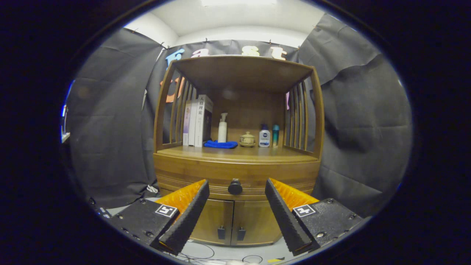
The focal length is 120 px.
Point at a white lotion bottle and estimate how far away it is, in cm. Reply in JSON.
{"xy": [223, 124], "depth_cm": 61.9}
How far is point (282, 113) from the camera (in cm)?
65.9
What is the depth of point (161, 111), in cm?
32.7
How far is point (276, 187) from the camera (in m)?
0.120
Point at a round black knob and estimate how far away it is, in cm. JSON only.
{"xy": [234, 188], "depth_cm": 26.5}
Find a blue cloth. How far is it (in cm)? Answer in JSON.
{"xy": [226, 145], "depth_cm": 51.7}
